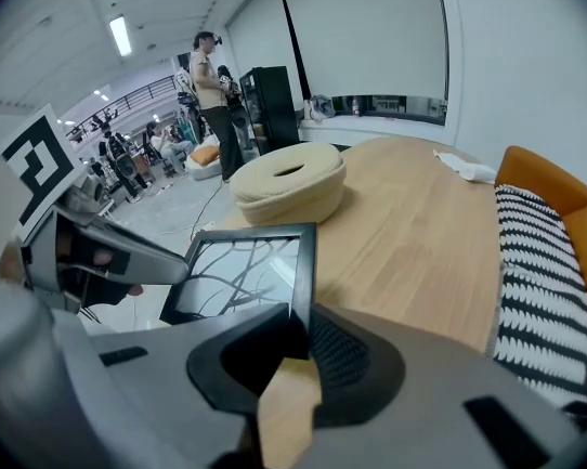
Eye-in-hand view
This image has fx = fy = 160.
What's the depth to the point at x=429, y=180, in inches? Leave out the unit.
13
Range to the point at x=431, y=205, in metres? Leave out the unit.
0.26
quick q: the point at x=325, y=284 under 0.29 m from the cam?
yes
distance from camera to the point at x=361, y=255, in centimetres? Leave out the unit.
23
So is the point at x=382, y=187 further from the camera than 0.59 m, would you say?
no
